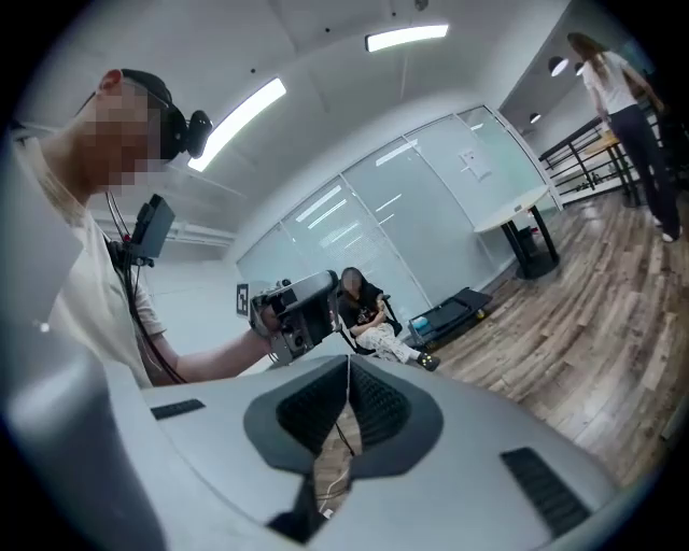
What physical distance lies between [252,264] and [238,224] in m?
0.800

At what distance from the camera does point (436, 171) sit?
1932 millimetres

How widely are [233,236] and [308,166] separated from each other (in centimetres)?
175.8

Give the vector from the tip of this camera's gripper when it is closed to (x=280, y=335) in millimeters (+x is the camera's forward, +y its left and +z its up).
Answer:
(119, 94, -36)

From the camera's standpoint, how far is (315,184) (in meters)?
2.250

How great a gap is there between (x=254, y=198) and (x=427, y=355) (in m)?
3.244

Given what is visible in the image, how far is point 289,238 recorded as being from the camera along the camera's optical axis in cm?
237.2

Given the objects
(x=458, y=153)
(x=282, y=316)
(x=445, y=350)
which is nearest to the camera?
(x=282, y=316)

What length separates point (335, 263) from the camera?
226.4 centimetres

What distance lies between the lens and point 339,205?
2204mm

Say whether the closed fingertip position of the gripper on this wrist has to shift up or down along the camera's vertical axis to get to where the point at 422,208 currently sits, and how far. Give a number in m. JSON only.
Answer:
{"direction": "up", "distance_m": 0.978}

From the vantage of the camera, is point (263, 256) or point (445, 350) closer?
point (445, 350)

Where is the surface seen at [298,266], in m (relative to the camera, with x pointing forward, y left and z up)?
(2.367, 0.734, 0.144)

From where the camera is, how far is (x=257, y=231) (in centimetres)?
246.6

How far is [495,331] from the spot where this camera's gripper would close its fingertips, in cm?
174.0

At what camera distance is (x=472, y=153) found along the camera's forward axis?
1800 millimetres

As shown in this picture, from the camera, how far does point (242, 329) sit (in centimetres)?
222.9

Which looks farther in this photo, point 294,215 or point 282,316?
point 294,215

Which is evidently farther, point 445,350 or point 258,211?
point 258,211

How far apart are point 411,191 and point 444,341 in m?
1.961

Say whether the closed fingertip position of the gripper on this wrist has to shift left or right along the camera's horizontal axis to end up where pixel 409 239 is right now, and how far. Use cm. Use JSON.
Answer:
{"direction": "right", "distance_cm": 83.3}

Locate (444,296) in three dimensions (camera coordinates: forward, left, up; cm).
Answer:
(203.1, -131.9, -28.2)

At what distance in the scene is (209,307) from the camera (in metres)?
1.941

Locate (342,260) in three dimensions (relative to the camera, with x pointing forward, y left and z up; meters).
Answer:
(2.243, 0.069, 0.208)

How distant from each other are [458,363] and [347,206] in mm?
2246

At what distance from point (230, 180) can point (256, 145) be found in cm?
70.6

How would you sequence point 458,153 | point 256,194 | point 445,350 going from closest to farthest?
point 445,350, point 458,153, point 256,194
